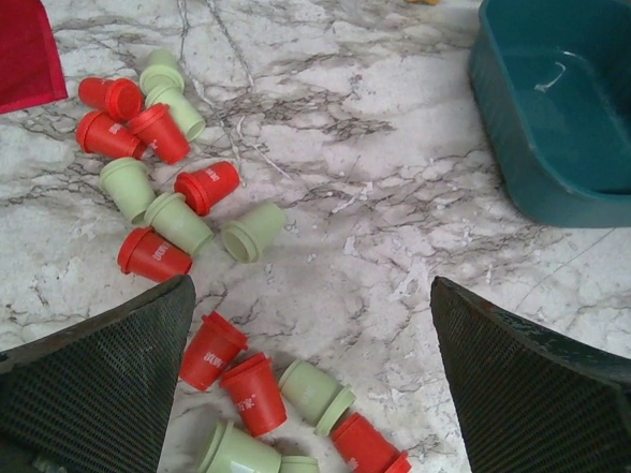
1. On screen, must the coffee capsules move down or up to reach the red cloth at [9, 40]?
up
2. In terms of the image's left and right, which way does the red cloth at [9, 40] go to reach the coffee capsules?
right
3. would the gripper's fingertips end up beyond the red cloth at [9, 40] after going 20cm forward? Yes or no?
No
